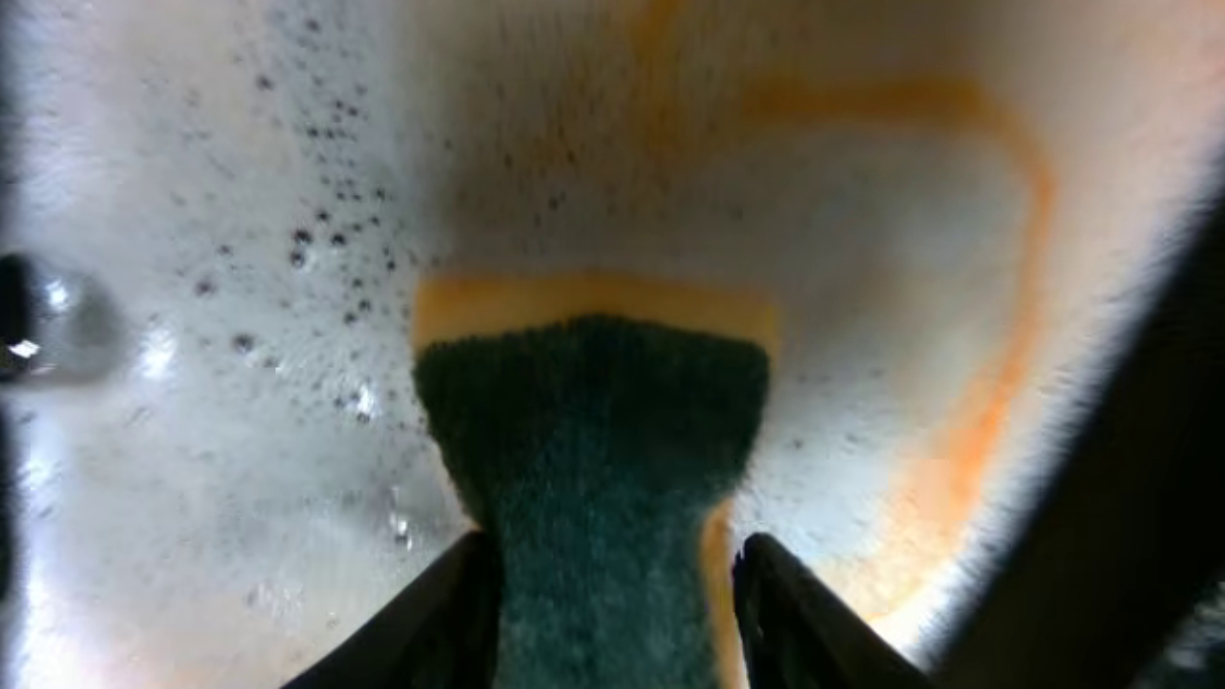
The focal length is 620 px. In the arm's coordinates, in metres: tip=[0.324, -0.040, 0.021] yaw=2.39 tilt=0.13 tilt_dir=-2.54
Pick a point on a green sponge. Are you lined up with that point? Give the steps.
Green sponge: at (596, 481)
Going straight down, the gripper lands at: (609, 513)
Error right in the image ≈ -0.003 m
Error up in the image ≈ 0.006 m
Image right, in the arm's axes = (cos(yaw), sin(yaw)) = (cos(2.39), sin(2.39)) = (-0.731, 0.683)
Image up, in the arm's axes = (-sin(yaw), cos(yaw)) = (-0.683, -0.731)
Move = error right × image right + error up × image up = -0.003 × (-0.731, 0.683) + 0.006 × (-0.683, -0.731) = (-0.002, -0.006) m
New position = tip + move = (0.324, -0.040) + (-0.002, -0.006) = (0.322, -0.046) m
Distance to move = √((-0.002)² + (-0.006)²) = 0.006 m
Lined up (within 0.02 m)? 0.006 < 0.02, so yes
